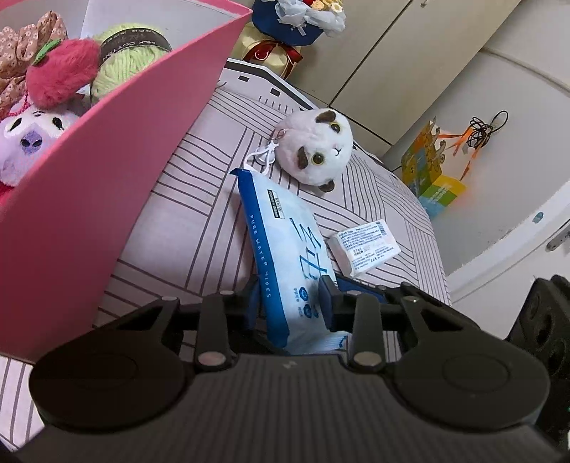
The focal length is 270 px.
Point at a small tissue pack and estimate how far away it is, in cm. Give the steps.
Location: (368, 247)
Edge pixels: (353, 227), (375, 267)
Span in pixels = √((375 - 353)² + (267 - 227)²) = 46 px
True span ≈ 4.2 cm
Depth = focal length × true span / span in pixels = 270 × 4.2 / 46 = 24.7 cm
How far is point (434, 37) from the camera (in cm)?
68.0
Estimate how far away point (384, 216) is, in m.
0.32
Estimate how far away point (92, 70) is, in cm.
11.4
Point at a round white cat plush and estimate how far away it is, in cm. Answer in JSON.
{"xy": [315, 146], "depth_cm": 22.1}
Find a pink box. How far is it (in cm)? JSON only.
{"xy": [106, 177], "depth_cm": 7.1}
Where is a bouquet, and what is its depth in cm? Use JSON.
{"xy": [295, 25], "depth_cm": 50.5}
